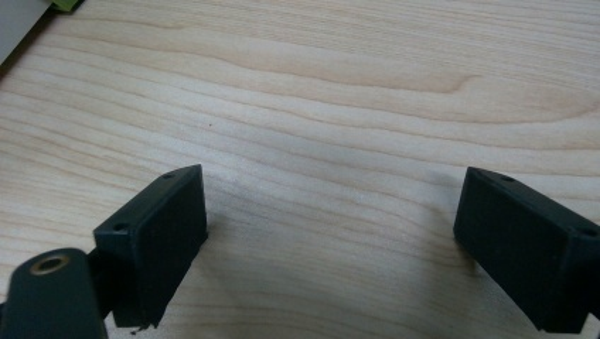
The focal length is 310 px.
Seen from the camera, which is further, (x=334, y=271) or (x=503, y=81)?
(x=503, y=81)

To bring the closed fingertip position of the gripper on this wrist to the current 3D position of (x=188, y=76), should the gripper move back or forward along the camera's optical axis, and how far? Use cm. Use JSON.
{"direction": "forward", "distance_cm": 1.9}

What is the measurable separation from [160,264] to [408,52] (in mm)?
128

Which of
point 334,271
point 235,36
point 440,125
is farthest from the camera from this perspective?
point 235,36

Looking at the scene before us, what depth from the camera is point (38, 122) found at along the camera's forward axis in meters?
0.121

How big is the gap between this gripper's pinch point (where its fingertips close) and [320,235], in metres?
0.020

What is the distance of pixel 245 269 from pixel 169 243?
1.23 inches

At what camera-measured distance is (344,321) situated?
87mm

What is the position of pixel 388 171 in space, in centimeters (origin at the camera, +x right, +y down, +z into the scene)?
(3.2, 0.1, 10.9)

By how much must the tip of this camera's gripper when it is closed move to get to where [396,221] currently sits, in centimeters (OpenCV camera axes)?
(2.3, 1.1, -1.1)

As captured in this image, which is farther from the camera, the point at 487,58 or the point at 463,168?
the point at 487,58

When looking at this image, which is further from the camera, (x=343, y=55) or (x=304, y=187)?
(x=343, y=55)

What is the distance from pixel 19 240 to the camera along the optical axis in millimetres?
99

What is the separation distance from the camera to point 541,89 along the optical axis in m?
0.127

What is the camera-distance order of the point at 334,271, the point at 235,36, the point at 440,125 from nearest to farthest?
1. the point at 334,271
2. the point at 440,125
3. the point at 235,36

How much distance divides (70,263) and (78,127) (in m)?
0.085

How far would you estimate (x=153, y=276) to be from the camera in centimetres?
6.3

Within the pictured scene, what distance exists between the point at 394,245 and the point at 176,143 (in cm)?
8.6

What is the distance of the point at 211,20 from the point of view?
148 millimetres

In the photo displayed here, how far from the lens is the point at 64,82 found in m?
0.130

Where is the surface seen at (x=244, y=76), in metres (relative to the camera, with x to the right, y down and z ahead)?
(-0.024, -0.039, 0.131)

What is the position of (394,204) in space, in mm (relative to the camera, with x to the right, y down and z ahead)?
(32, 12, 104)

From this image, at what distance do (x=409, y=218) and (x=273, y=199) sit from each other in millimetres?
46

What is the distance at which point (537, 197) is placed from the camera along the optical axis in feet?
0.228

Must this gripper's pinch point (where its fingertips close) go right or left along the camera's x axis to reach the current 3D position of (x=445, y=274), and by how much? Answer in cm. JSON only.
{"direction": "right", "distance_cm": 3.5}

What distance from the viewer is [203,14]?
0.150 m

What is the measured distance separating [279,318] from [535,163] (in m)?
0.104
